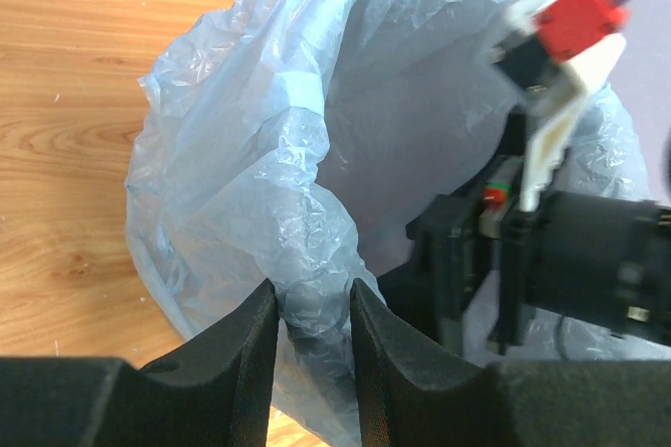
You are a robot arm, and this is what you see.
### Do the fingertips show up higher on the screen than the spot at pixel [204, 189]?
No

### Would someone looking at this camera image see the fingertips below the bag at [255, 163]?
Yes

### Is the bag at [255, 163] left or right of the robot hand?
Left

